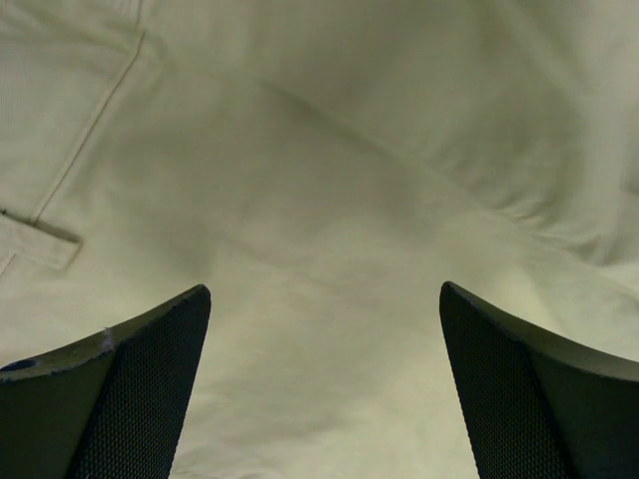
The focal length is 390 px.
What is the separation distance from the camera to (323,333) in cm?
19.3

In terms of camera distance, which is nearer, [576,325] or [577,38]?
[577,38]

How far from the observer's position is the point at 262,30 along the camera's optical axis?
0.412ft

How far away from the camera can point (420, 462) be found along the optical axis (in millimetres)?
262

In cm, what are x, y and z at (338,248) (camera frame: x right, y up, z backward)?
(0.6, -0.3, -17.1)

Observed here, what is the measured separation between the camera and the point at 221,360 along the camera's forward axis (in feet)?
0.62

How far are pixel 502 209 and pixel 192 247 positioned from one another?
0.448 feet

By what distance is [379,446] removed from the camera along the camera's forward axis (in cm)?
24.5

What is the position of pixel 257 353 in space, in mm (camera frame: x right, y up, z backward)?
(-33, -55, -191)

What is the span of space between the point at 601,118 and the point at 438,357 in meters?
0.14

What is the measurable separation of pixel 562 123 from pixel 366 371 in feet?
0.49

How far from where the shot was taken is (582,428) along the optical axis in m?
0.07

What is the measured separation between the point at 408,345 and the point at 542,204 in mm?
96

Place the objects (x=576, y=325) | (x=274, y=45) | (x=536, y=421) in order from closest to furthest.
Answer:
1. (x=536, y=421)
2. (x=274, y=45)
3. (x=576, y=325)

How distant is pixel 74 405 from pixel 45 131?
9.9 centimetres

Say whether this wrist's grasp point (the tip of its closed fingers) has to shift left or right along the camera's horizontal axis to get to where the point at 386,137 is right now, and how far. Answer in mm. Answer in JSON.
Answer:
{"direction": "right", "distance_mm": 25}

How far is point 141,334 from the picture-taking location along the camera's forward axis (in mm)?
96

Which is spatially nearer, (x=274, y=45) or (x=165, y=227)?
(x=274, y=45)

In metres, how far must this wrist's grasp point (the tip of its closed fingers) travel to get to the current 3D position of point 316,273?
0.03

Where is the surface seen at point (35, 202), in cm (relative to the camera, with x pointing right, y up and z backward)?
(-10.3, 1.4, -13.8)

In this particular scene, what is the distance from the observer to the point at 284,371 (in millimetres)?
199

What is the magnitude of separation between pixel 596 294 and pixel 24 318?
28.2 centimetres

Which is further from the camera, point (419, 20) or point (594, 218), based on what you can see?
point (594, 218)

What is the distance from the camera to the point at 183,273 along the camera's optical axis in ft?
0.53

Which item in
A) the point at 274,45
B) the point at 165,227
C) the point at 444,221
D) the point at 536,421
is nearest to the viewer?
the point at 536,421

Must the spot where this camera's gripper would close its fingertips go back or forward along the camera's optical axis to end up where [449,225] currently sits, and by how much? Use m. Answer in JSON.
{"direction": "forward", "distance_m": 0.026}

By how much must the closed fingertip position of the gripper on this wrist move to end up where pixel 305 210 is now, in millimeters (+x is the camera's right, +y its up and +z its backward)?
(-6, 31, -10)
